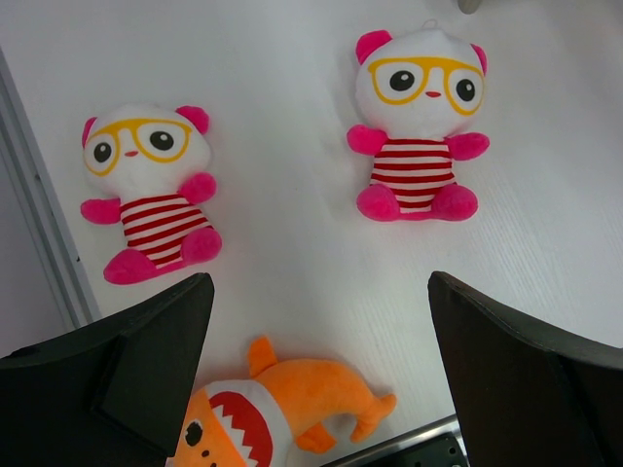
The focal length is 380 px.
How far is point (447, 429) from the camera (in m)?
0.419
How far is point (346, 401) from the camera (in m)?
0.386
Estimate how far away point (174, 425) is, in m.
0.112
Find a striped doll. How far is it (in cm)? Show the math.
Location: (421, 80)
Opposite edges: (416, 31), (419, 219)
Size in the image = √((419 - 416)² + (219 - 31)²) = 188 px
Real size ≈ 18.3 cm
Depth = focal length × real size / size in the image = 380 × 18.3 / 188 = 37.0 cm
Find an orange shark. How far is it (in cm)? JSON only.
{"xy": [240, 423], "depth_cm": 34.4}
